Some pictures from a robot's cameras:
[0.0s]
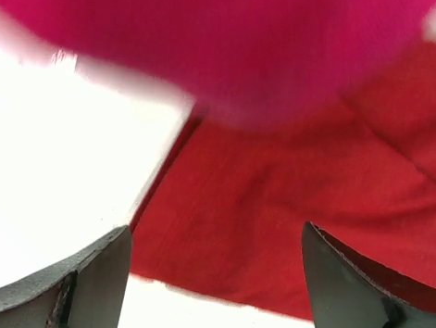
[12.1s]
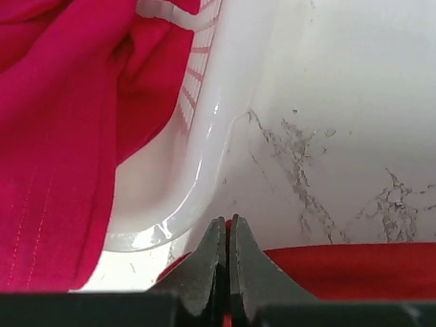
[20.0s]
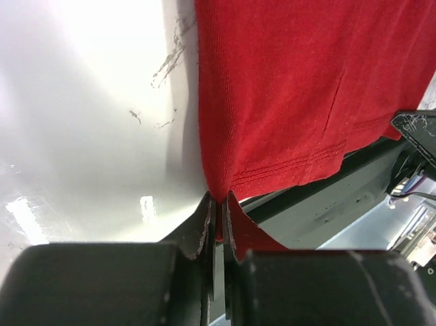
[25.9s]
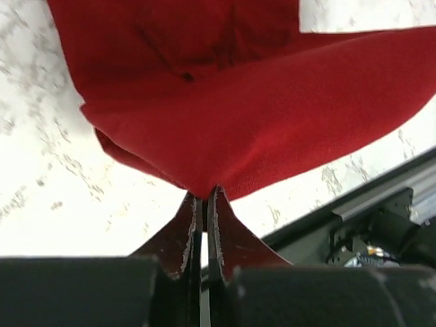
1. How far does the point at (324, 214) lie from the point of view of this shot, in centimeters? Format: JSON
{"result_cm": 51.5}
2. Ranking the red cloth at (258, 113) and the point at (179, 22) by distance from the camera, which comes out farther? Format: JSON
{"result": "point at (179, 22)"}
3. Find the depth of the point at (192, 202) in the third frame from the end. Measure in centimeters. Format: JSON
{"result_cm": 13.5}
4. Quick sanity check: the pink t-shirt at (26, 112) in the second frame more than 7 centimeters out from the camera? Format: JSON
{"result": true}
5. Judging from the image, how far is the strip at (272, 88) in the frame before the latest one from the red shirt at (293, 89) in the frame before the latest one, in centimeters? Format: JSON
{"result_cm": 1.7}
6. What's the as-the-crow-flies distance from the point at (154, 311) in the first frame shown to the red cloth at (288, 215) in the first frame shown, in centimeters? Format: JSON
{"result_cm": 11.2}
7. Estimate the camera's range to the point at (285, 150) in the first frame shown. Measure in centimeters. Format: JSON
{"result_cm": 19.9}
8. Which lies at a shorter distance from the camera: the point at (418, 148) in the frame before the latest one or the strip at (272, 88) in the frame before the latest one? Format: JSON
{"result": "strip at (272, 88) in the frame before the latest one"}
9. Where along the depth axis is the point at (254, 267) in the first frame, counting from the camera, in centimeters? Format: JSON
{"result_cm": 23.2}
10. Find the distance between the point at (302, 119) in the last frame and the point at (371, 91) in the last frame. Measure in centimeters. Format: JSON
{"result_cm": 4.7}
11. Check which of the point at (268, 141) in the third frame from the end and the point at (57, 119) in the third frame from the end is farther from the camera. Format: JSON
{"result": "point at (268, 141) in the third frame from the end"}
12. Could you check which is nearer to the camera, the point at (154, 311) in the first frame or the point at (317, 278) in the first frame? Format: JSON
{"result": "point at (317, 278) in the first frame"}
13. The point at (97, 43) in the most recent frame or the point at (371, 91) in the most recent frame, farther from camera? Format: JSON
{"result": "point at (97, 43) in the most recent frame"}
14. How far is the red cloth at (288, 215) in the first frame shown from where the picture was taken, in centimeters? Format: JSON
{"result_cm": 21.9}
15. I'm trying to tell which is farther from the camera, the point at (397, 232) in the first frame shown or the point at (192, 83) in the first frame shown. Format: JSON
{"result": "point at (397, 232) in the first frame shown"}
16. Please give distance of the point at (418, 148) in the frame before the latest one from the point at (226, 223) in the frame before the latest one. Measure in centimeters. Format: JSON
{"result_cm": 22.9}
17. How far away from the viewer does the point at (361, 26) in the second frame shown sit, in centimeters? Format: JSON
{"result_cm": 21.3}
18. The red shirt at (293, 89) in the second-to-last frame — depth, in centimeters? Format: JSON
{"result_cm": 14.1}
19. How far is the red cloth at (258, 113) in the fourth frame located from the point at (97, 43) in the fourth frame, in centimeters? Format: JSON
{"result_cm": 16.3}
